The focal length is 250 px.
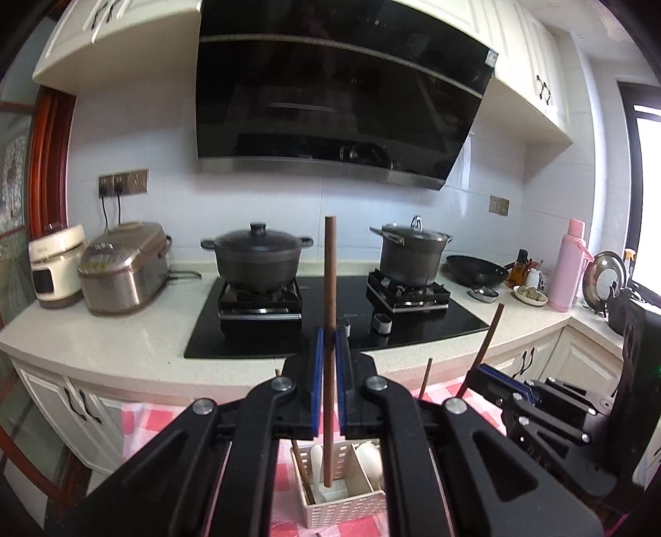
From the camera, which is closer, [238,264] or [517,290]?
[238,264]

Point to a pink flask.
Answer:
[572, 264]

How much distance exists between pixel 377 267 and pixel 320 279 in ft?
0.863

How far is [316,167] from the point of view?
2.587 feet

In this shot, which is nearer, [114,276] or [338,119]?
[114,276]

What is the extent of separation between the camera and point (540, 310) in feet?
2.495

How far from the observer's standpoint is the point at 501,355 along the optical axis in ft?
2.025

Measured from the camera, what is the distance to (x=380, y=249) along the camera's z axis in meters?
1.054

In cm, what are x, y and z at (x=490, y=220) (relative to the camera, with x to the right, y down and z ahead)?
(86.5, -27.4, 115.5)

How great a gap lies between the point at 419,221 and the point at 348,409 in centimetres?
73.7

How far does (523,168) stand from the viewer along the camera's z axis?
110.1cm

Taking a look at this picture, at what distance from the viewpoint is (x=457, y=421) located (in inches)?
2.20

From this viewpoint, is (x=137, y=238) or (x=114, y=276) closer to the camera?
(x=114, y=276)

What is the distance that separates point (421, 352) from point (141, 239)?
2.542 feet

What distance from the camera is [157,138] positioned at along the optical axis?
68.5cm

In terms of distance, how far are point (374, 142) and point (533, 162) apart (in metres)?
1.110

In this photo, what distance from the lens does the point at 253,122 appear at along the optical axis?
62.6 centimetres

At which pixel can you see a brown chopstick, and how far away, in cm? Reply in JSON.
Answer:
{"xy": [329, 268], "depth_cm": 12.0}

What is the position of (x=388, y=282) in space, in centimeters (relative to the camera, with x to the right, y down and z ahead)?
(17.8, 3.2, 76.4)

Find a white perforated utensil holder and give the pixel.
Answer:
[343, 506]
